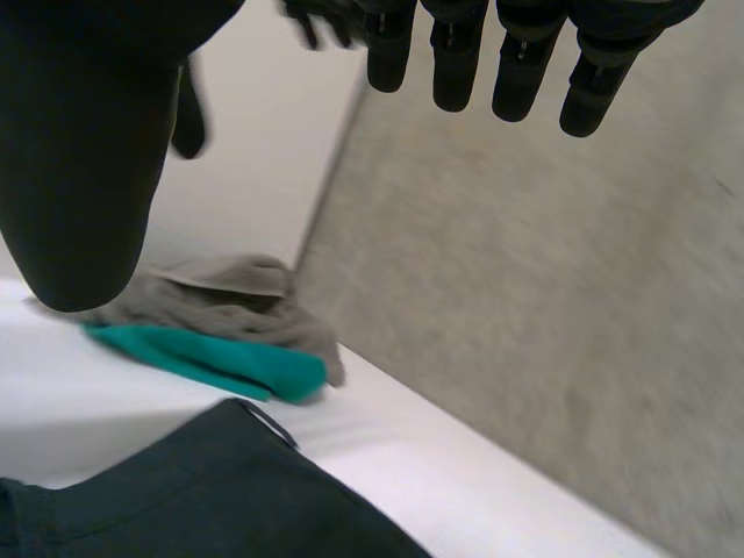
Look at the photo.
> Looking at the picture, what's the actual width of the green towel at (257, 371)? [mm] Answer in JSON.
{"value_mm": 51}
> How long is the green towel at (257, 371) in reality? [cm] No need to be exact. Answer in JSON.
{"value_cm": 26}
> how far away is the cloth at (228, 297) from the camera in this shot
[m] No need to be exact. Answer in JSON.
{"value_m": 0.58}
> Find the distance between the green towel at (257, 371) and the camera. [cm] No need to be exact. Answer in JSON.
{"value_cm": 53}
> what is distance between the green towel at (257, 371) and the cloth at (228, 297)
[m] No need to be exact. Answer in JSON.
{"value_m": 0.11}
